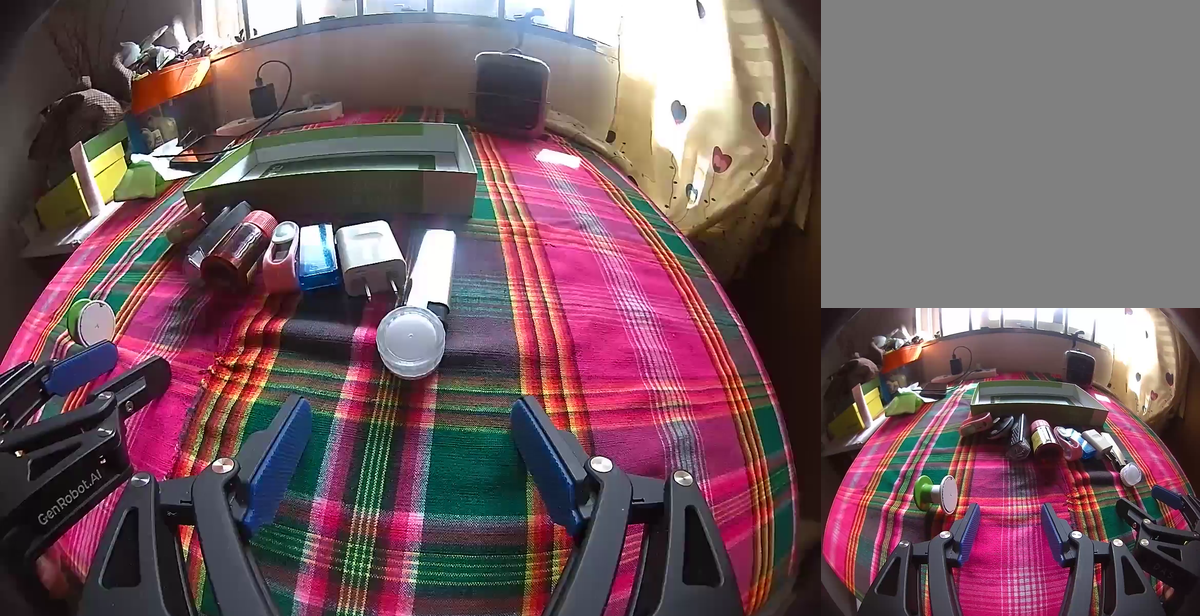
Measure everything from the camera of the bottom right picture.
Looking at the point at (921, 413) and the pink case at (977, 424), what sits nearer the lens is the pink case at (977, 424).
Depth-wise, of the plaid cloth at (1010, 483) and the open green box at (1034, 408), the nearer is the plaid cloth.
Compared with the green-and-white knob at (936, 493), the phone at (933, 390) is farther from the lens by 21.3 centimeters.
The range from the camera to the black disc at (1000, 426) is 18.3 centimeters.
